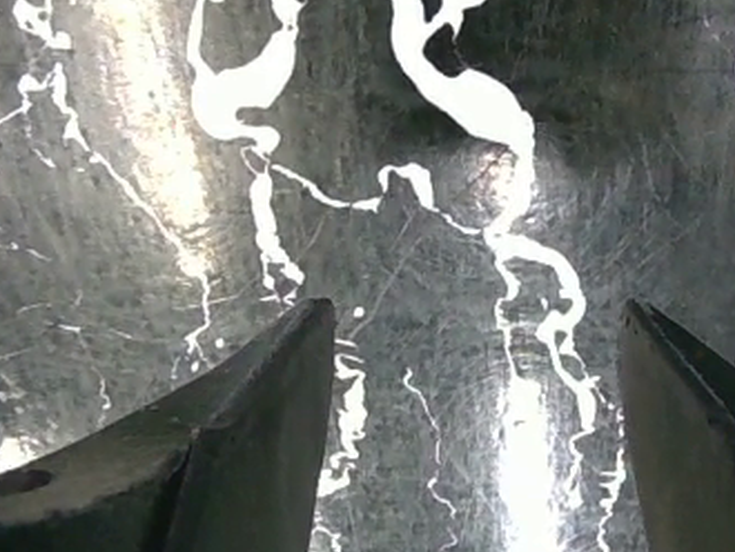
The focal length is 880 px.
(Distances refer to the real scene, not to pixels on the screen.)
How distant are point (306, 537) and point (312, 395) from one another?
21 millimetres

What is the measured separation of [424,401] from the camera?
8.04 inches

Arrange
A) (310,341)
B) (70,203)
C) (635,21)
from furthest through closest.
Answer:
(70,203) → (635,21) → (310,341)

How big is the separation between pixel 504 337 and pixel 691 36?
7.6cm

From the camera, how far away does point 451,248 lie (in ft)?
0.597

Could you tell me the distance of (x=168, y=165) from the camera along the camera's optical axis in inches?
6.94

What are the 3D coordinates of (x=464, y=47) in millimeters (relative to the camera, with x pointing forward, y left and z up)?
(159, -18, 42)

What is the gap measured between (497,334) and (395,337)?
2.3 cm

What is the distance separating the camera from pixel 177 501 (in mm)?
80

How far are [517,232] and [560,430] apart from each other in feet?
0.182

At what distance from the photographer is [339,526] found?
0.227 m

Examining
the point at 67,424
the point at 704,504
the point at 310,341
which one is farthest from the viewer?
the point at 67,424

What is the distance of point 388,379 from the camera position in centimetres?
20.1

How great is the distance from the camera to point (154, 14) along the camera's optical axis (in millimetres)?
160

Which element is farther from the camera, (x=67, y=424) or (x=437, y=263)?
(x=67, y=424)

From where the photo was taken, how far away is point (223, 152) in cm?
17.4

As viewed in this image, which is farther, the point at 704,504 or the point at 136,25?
the point at 136,25

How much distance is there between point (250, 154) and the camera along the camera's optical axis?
0.569ft

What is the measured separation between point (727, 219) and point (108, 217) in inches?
5.00

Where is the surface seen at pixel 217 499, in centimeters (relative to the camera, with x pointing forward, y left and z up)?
(9.0, 1.4, -2.2)

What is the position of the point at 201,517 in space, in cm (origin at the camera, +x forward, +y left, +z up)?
(8.6, 1.5, -2.2)
